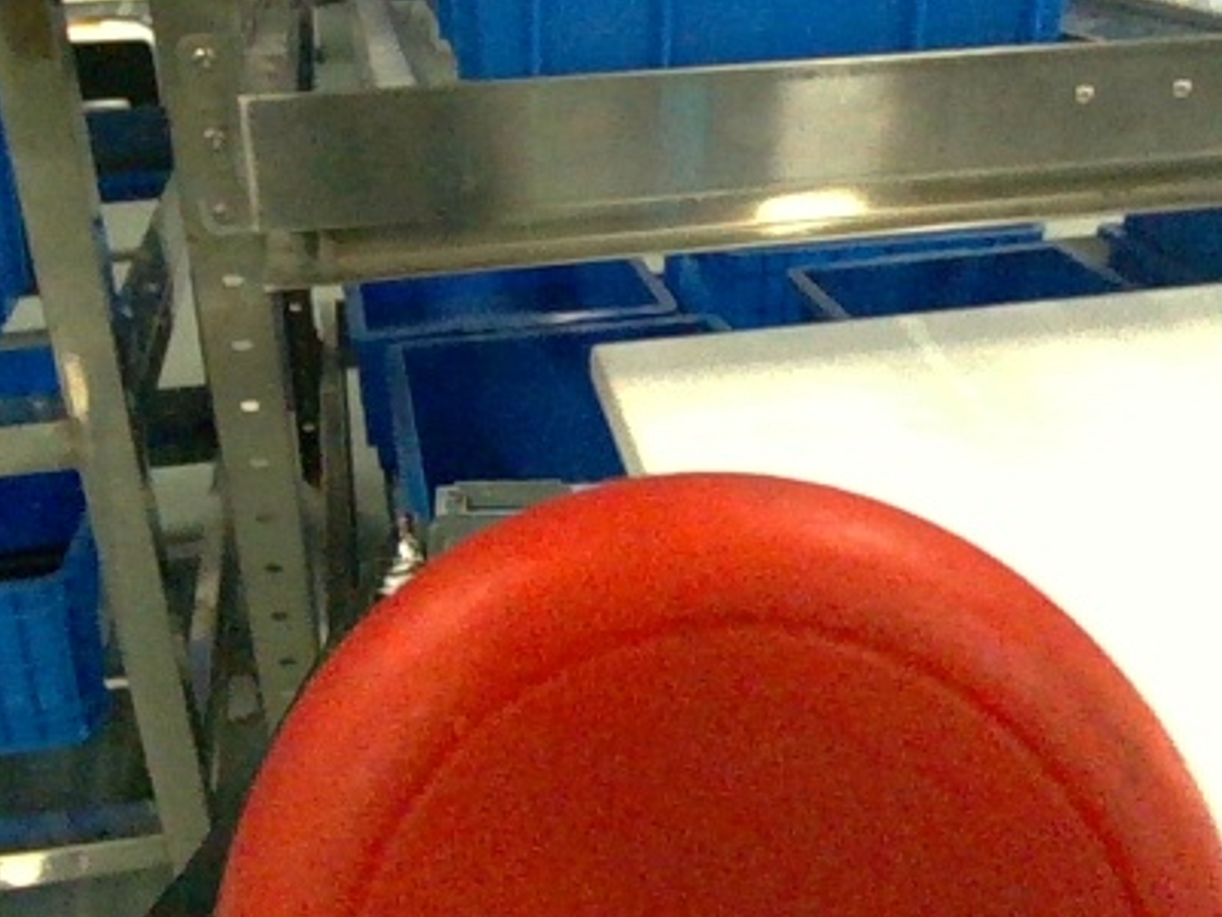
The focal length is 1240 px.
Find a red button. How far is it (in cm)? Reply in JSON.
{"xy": [723, 744], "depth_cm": 7.0}
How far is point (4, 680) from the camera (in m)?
1.00
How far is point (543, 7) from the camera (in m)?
0.59
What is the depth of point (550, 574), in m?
0.07
